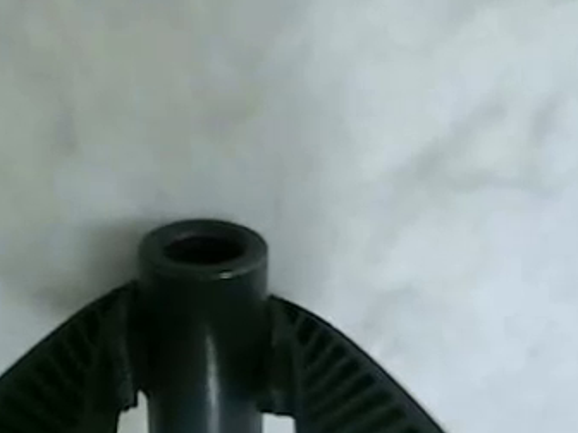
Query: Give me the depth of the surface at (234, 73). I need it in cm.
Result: 12.0
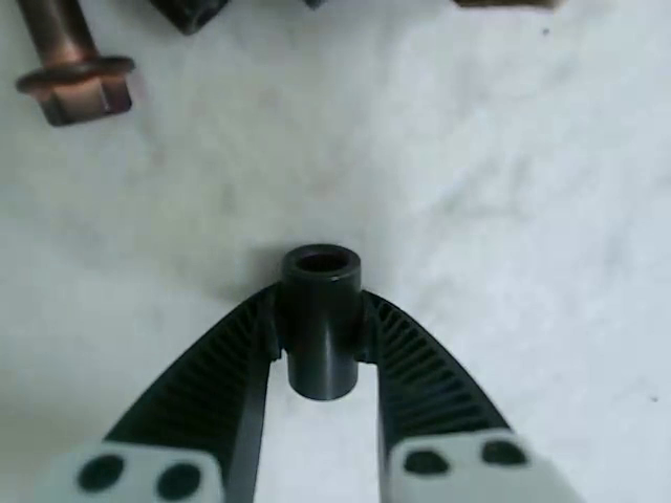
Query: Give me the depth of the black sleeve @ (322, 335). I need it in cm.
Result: 12.0
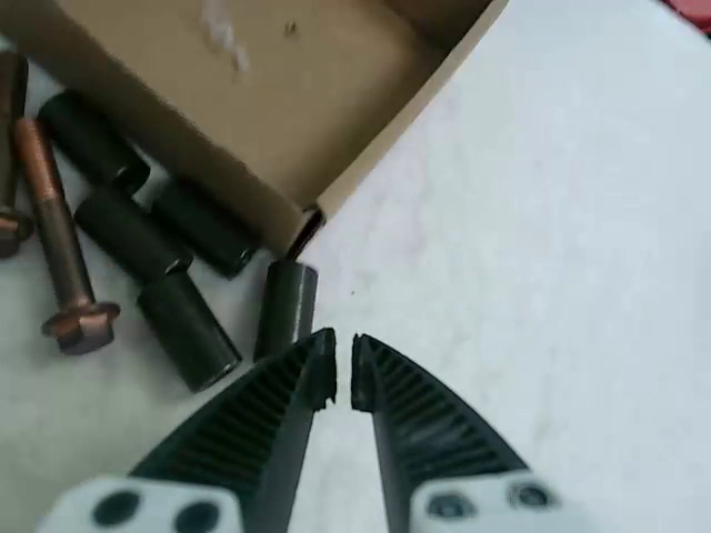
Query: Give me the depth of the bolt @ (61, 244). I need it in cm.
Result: 14.9
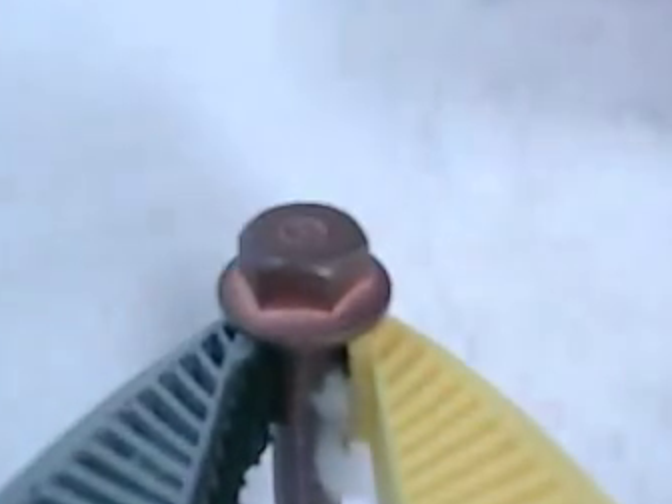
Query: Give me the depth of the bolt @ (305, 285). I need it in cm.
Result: 11.2
